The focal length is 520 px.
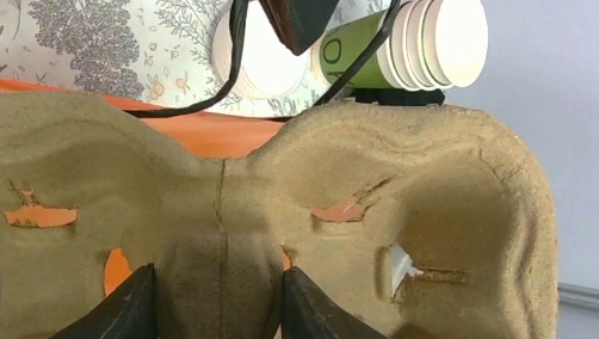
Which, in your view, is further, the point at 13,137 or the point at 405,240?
the point at 405,240

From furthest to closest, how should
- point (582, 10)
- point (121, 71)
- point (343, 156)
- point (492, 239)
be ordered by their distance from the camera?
point (582, 10)
point (121, 71)
point (492, 239)
point (343, 156)

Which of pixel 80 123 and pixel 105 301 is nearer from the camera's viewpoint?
pixel 105 301

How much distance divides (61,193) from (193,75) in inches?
14.00

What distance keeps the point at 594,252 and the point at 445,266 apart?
0.732 m

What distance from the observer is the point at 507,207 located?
169 mm

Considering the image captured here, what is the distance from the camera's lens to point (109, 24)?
0.425 meters

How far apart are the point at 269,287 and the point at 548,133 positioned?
700mm

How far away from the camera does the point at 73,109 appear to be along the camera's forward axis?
5.01 inches

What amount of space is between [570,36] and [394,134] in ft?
1.942

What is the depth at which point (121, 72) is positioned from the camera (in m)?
0.434

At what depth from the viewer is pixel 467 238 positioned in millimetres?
178

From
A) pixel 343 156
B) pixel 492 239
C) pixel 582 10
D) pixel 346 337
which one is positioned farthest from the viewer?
pixel 582 10

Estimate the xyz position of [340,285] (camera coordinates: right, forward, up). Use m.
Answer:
(0.014, 0.185, -0.041)

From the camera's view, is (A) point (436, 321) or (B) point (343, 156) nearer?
(B) point (343, 156)

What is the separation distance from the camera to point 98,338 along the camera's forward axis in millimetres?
84

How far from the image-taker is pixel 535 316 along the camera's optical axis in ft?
0.548

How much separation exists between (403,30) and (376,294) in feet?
1.195

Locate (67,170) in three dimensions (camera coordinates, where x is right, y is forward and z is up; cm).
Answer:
(-6.5, 13.8, 0.0)

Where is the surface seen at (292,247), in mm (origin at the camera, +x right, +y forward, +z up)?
(-3, 175, -27)

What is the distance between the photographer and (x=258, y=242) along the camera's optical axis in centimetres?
13.1

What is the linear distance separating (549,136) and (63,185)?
72.1 cm

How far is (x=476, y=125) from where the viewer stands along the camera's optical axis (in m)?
0.163
